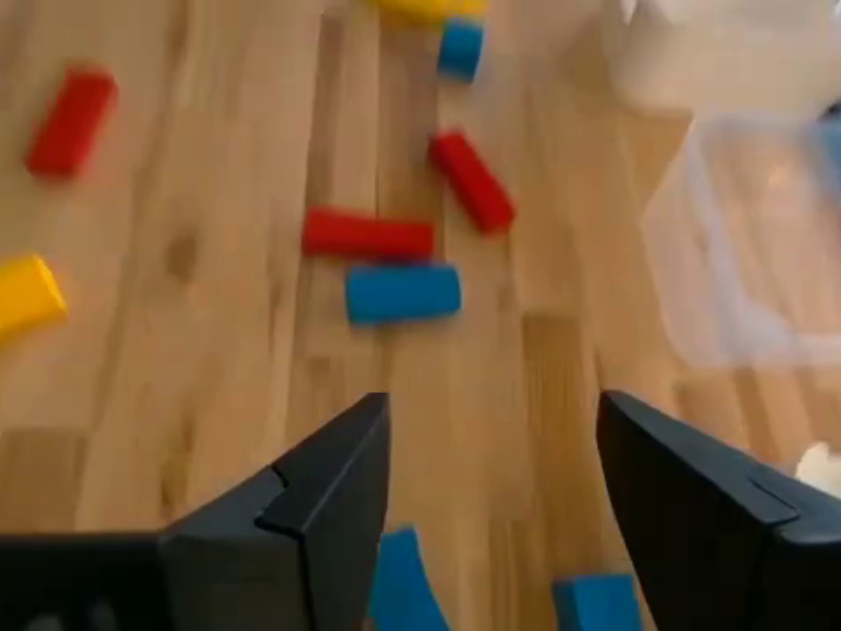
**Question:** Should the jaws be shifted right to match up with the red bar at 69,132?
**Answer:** nope

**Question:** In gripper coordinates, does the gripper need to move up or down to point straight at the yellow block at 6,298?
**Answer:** down

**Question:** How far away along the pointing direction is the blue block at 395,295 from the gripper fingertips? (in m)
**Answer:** 0.196 m

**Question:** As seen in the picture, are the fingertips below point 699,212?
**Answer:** yep

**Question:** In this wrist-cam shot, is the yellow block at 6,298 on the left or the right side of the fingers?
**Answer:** left

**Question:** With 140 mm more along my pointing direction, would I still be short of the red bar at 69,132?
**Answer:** yep

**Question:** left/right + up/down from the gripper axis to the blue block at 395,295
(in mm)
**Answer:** 37 mm to the left, then 41 mm down

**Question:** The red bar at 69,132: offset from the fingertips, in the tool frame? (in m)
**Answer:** 0.232 m to the left, then 0.042 m up, then 0.252 m forward

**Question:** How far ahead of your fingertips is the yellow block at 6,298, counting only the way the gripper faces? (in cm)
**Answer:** 17.3 cm

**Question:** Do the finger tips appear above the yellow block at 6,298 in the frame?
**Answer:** nope

